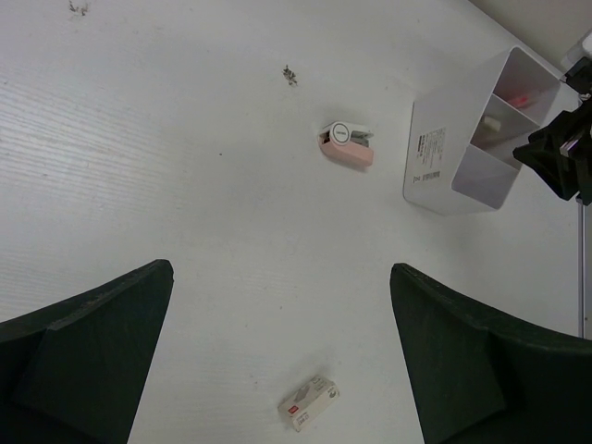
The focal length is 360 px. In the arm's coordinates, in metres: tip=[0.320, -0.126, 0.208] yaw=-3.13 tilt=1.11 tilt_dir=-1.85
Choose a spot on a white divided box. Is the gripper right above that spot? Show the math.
White divided box: pixel (479, 176)
Going straight down, the gripper lands at: (175, 275)
Gap right in the picture: about 0.345 m
Gap up in the picture: about 0.124 m
Picture right, in the arm's axes = (cos(yaw), sin(yaw)) = (cos(-3.13), sin(-3.13)) = (-1.000, -0.012)
Picture up, in the arm's axes = (-sin(yaw), cos(yaw)) = (0.012, -1.000)
Move = gap right * picture right + gap up * picture up = 0.345 * (-1.000, -0.012) + 0.124 * (0.012, -1.000) = (-0.344, -0.128) m
Goal = tip + move = (0.320, -0.126) + (-0.344, -0.128) = (-0.024, -0.254) m
Length of the move = sqrt((-0.344)^2 + (-0.128)^2) = 0.367 m
Lined up (within 0.02 m)? 0.367 >= 0.02, so no
